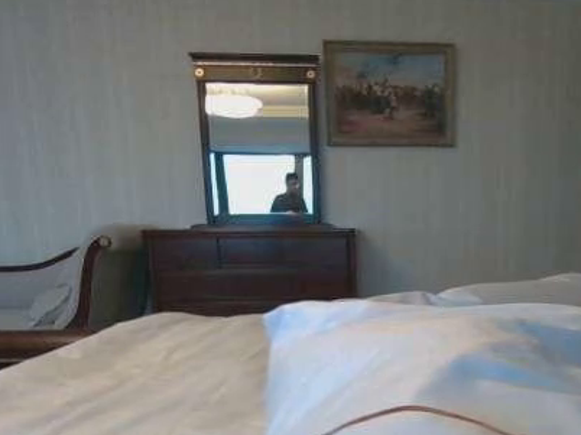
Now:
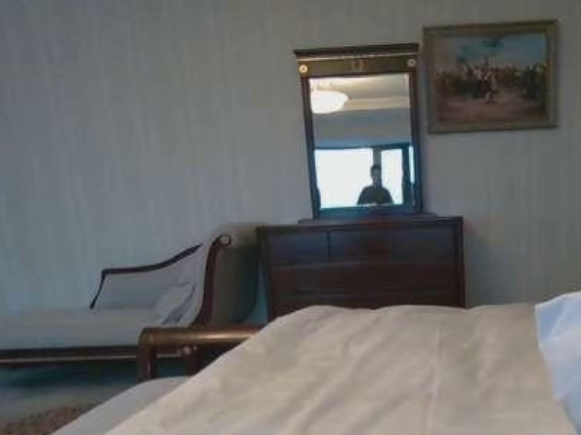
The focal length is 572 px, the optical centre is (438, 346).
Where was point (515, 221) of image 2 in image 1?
[412, 235]
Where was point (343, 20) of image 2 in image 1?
[242, 27]
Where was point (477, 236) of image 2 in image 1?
[372, 248]
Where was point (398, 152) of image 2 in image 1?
[299, 162]
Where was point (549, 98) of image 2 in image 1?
[447, 118]
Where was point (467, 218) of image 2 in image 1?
[362, 230]
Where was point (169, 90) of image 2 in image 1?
[54, 83]
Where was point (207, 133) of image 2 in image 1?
[96, 131]
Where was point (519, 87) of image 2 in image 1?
[418, 105]
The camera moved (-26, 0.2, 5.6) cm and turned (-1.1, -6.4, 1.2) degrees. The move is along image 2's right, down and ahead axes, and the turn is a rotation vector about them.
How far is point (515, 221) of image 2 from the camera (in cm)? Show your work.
In image 1: (412, 235)
Lens distortion: small
Corrected for the turn = (412, 235) rotated by (1.1, 6.4, -1.2) degrees = (474, 223)
Disparity in x = 474 − 515 = -41 px
Pixels from centre = 474 − 438 = 36 px
Depth = (focal length × move right − pixels from centre × move ahead) / disparity = (572 × (-26) − 36 × 5.6) / (-41) = (-14872 − 201.6) / (-41) = -15073.6 / (-41) = 367.6 cm
